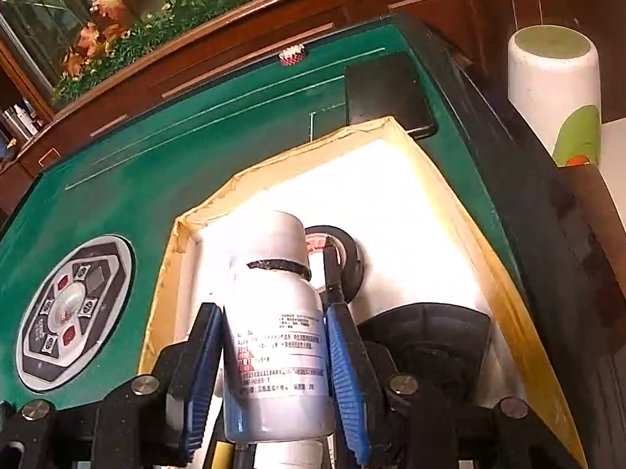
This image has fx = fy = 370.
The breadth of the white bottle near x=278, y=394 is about 3 cm.
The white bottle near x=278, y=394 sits 9 cm from the camera.
